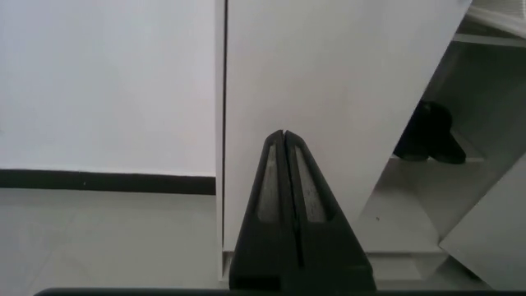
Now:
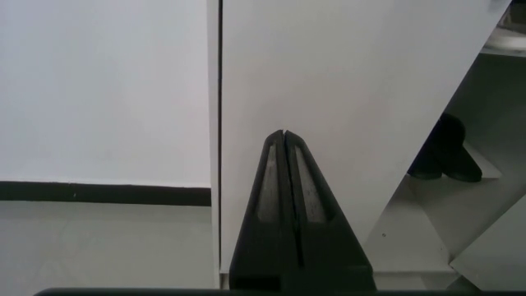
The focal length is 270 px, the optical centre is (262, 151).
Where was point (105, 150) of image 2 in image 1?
[114, 140]
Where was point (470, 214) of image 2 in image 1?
[457, 196]
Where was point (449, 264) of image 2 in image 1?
[439, 245]
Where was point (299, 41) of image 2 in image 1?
[294, 28]
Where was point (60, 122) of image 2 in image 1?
[72, 113]
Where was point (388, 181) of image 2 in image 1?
[376, 159]
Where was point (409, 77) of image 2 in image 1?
[391, 61]
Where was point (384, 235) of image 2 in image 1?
[377, 218]
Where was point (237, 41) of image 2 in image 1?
[241, 28]
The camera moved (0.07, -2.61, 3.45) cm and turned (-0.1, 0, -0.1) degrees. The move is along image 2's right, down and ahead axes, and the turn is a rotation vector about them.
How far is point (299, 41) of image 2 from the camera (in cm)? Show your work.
Same point in image 1: (294, 28)
Lens distortion: small
With the camera's turn undone = (294, 28) rotated by (0.1, 0, 0.1) degrees = (294, 27)
Parallax in y = 27 − 41 = -14 px
Pixels from centre = 27 − 151 = -124 px
Depth = (focal length × move down − pixels from centre × move ahead) ÷ parallax = (270 × (-2.61) − (-124) × 3.45) ÷ (-14) = (-704.7 − (-427.8)) ÷ (-14) = -276.9 ÷ (-14) = 19.8 cm
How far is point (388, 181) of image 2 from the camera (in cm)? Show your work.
Same point in image 1: (376, 159)
Lens distortion: small
With the camera's turn undone = (376, 159) rotated by (0.1, 0, 0.1) degrees = (376, 159)
Parallax in y = 159 − 181 = -22 px
Pixels from centre = 159 − 151 = 8 px
Depth = (focal length × move down − pixels from centre × move ahead) ÷ parallax = (270 × (-2.61) − 8 × 3.45) ÷ (-22) = (-704.7 − 27.6) ÷ (-22) = -732.3 ÷ (-22) = 33.3 cm
